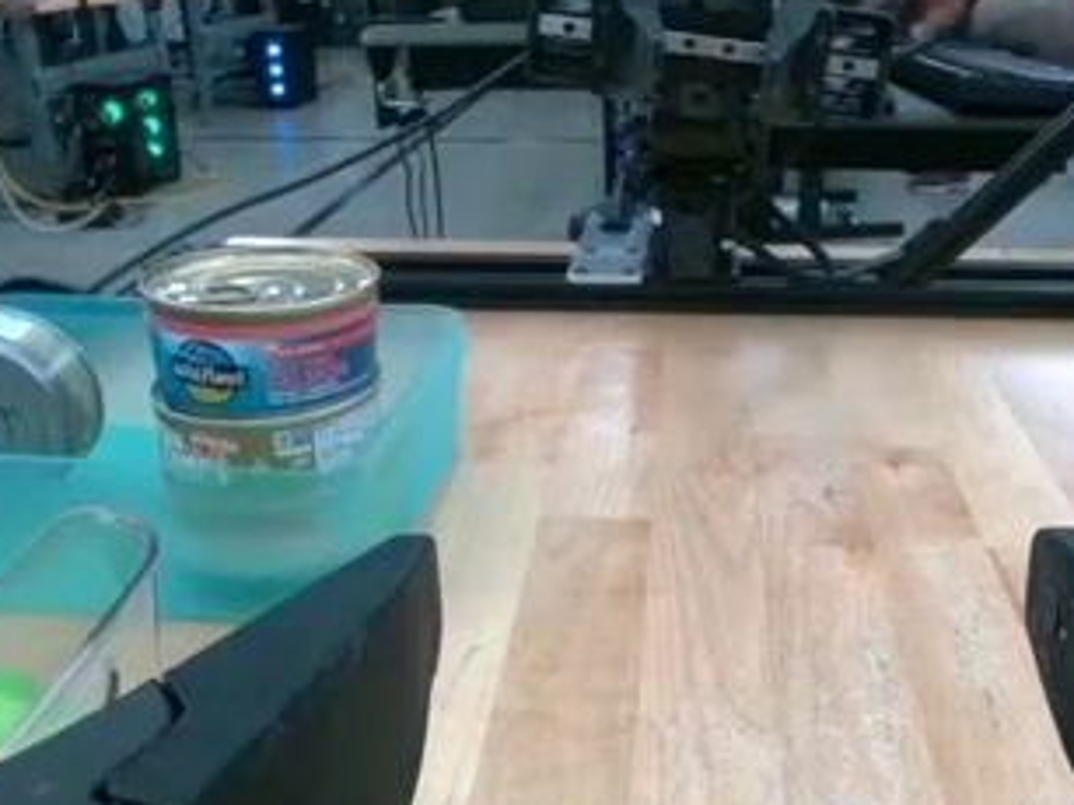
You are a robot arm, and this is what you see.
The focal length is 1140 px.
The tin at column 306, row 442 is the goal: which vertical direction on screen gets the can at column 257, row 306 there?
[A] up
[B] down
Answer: B
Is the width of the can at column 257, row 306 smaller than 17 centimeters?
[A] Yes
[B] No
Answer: A
